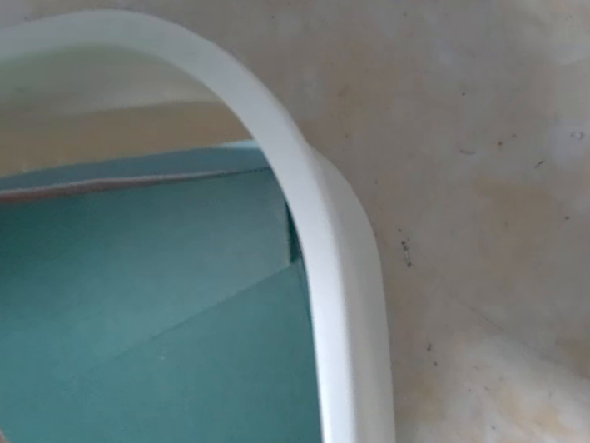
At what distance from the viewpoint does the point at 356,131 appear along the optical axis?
169 mm

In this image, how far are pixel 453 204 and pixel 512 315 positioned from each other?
0.03 meters

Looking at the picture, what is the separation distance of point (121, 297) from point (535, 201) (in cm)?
10.9

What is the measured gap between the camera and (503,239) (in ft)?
0.50

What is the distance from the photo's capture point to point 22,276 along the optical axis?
0.13 meters

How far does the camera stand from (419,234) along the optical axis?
161mm

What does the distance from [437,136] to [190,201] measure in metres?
0.08

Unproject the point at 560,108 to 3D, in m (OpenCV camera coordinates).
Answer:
(0.073, -0.028, 0.151)

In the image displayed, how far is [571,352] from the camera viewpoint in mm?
145

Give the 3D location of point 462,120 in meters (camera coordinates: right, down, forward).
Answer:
(0.049, -0.027, 0.159)

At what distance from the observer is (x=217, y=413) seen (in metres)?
0.12

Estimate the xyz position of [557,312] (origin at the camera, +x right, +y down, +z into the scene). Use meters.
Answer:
(0.072, 0.023, 0.147)

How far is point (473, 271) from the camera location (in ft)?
0.51

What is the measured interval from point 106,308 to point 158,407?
25 millimetres

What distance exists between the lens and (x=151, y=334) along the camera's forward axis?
0.12 meters

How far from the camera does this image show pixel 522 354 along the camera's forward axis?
14.9 cm

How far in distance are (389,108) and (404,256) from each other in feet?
0.14

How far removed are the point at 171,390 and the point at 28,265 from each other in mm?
42
